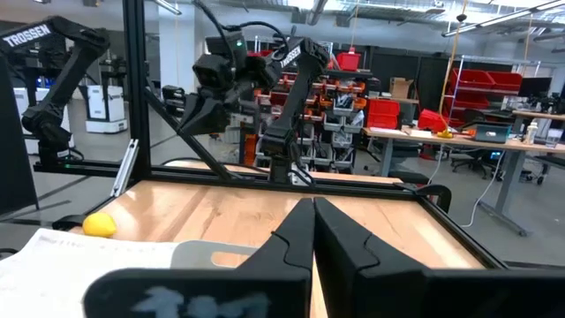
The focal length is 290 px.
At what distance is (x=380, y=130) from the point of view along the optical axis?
233.9cm

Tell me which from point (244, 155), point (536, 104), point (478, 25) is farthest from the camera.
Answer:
point (478, 25)

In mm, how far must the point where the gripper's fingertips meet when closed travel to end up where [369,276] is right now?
56

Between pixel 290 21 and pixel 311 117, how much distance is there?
10.319 ft

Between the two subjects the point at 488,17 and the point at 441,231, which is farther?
the point at 488,17

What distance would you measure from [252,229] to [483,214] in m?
3.056

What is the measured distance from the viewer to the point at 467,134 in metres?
2.439

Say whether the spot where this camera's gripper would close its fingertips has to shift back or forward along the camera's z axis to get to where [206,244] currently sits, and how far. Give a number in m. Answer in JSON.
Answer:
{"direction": "forward", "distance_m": 0.246}

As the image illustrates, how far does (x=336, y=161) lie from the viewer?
2.333 meters

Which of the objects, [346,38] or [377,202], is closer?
[377,202]

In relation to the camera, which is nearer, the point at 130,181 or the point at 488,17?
the point at 130,181

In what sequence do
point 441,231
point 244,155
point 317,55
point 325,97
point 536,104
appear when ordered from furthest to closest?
1. point 536,104
2. point 244,155
3. point 325,97
4. point 317,55
5. point 441,231

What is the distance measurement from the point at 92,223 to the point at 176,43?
498.1 centimetres

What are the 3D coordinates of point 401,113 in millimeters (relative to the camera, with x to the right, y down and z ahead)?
(1051, -416, 2542)

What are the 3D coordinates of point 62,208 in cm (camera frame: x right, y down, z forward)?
(-169.6, 36.8, 215.4)

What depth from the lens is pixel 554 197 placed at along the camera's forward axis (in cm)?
345.2

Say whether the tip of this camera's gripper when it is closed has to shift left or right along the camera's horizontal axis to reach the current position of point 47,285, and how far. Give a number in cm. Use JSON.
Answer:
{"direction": "left", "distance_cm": 29.8}

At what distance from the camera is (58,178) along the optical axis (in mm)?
2632

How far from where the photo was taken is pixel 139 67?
665mm

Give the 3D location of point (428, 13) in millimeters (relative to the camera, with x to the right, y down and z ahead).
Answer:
(2310, -2334, 4501)

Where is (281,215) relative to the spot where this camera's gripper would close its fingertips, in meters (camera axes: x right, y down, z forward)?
(-0.016, 0.101, 0.500)

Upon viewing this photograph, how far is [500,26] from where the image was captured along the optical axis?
14.530 feet

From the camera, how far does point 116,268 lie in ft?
1.291

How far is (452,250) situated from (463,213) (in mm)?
2615

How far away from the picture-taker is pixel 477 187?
3.454 meters

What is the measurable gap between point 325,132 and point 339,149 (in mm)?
183

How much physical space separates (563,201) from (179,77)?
18.555 feet
